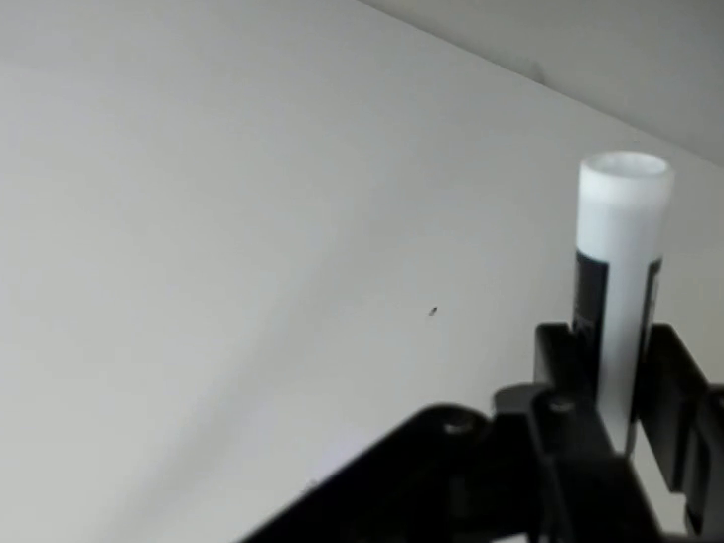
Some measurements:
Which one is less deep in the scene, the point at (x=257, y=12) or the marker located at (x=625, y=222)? The marker located at (x=625, y=222), it seems.
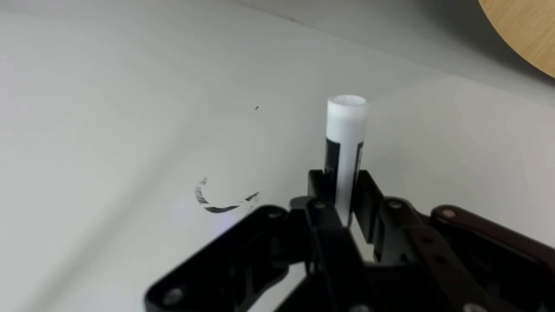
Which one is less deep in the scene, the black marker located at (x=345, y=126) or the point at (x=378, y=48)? The black marker located at (x=345, y=126), it seems.
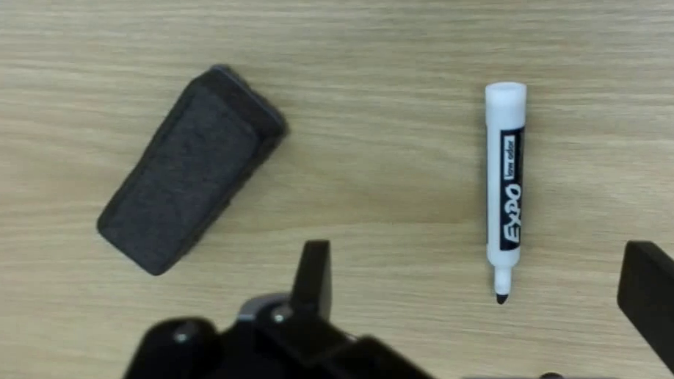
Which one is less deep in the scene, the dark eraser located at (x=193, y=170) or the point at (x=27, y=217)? The dark eraser located at (x=193, y=170), it seems.
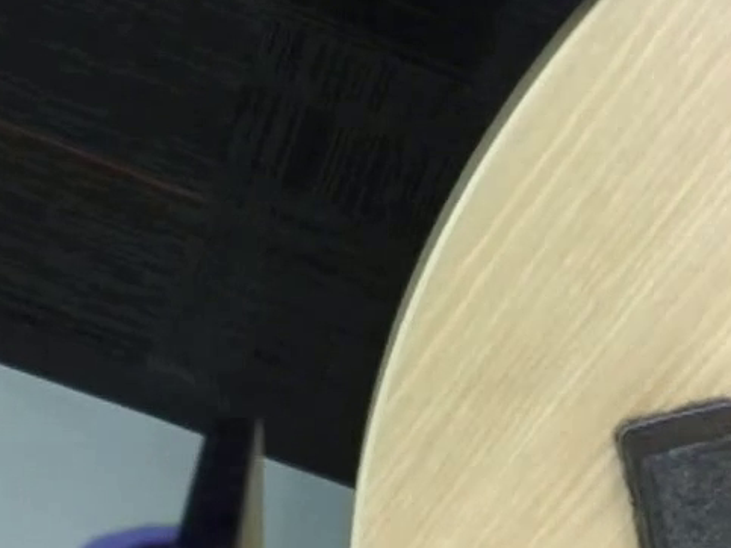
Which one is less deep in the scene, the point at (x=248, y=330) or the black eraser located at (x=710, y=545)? The black eraser located at (x=710, y=545), it seems.
